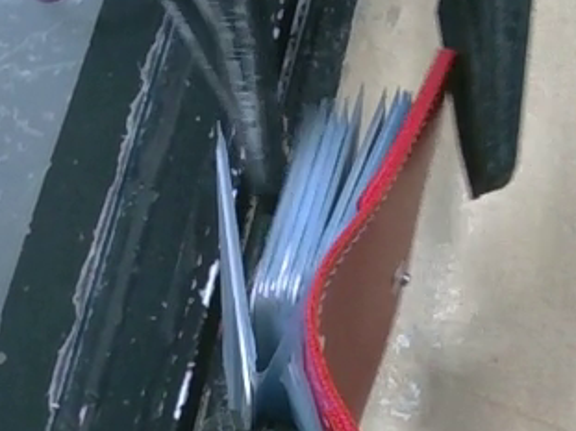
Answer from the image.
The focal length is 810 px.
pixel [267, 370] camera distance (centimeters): 12.6
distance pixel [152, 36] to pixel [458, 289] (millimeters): 202
